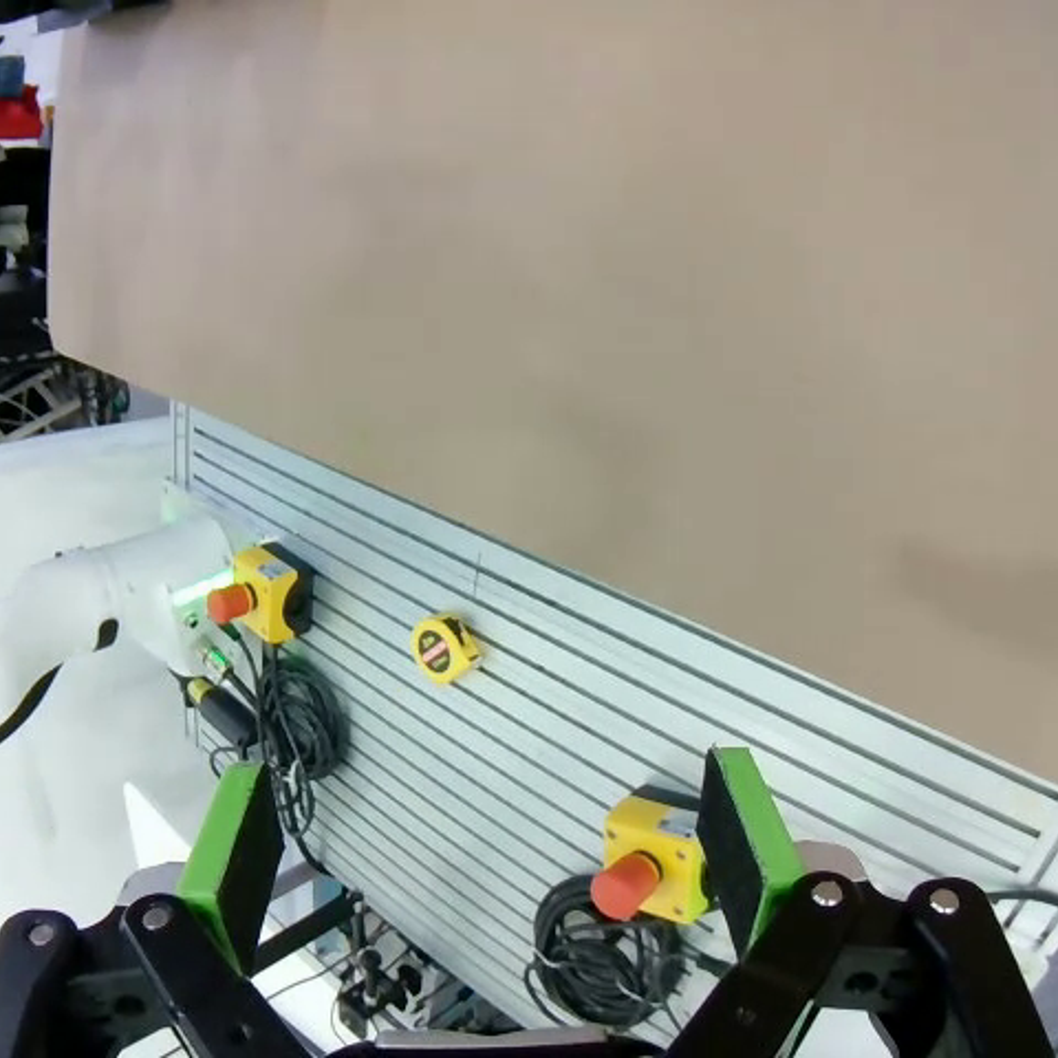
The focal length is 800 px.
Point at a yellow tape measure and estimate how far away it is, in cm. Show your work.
Position in the image: (444, 644)
Edges: (425, 620), (461, 673)
Apparent size = sqrt((461 - 425)^2 + (673 - 620)^2) = 64 px
Physical size: about 5.5 cm
Depth = focal length * physical size / apparent size = 800 * 5.5 / 64 = 68.8 cm
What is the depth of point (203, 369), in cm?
62.8
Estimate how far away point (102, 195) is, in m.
0.699
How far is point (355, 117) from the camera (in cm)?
45.1
